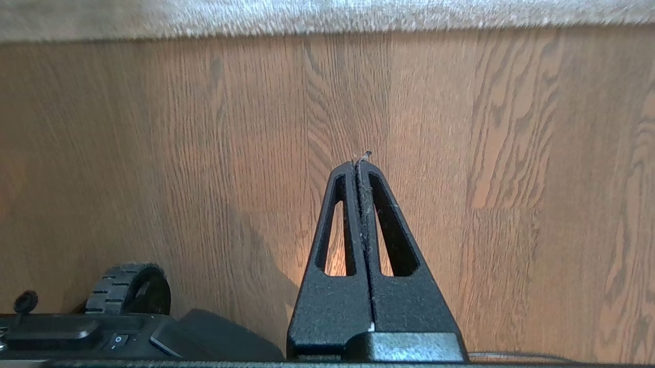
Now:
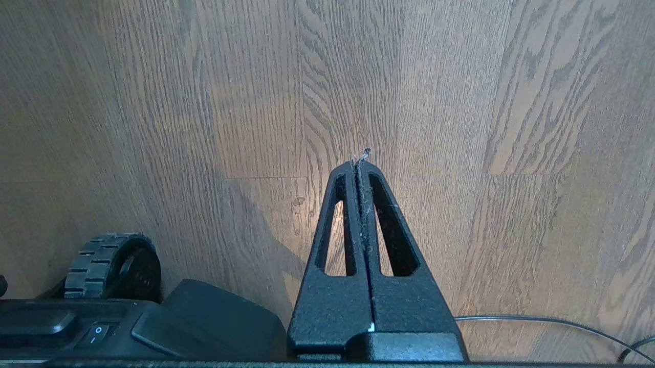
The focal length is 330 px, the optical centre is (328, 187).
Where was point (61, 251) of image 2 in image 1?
[78, 283]
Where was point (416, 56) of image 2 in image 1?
[402, 108]
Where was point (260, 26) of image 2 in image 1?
[274, 85]
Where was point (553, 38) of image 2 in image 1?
[512, 94]
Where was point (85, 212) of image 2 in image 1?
[107, 244]
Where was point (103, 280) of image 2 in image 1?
[122, 301]
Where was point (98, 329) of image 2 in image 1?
[118, 338]
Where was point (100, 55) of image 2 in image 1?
[142, 107]
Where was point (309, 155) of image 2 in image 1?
[312, 191]
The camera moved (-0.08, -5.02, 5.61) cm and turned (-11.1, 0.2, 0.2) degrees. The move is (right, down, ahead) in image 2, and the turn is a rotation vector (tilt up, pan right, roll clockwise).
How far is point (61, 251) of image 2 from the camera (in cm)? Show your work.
In image 1: (78, 283)
Lens distortion: small
Corrected for the turn = (78, 283) rotated by (11.1, -0.2, -0.2) degrees = (86, 218)
Disparity in y = 218 - 251 = -33 px
Pixels from centre = 218 - 187 = 31 px
Depth = (focal length * move down - pixels from centre * move ahead) / disparity = (330 * (-5.02) - 31 * 5.61) / (-33) = (-1656.6 - 173.91) / (-33) = -1830.51 / (-33) = 55.5 cm
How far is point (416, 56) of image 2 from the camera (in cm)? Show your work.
In image 1: (402, 108)
Lens distortion: small
Corrected for the turn = (402, 108) rotated by (11.1, -0.2, -0.2) degrees = (405, 36)
Disparity in y = 36 - 56 = -20 px
Pixels from centre = 36 - 187 = -151 px
Depth = (focal length * move down - pixels from centre * move ahead) / disparity = (330 * (-5.02) - (-151) * 5.61) / (-20) = (-1656.6 - (-847.11)) / (-20) = -809.49 / (-20) = 40.5 cm
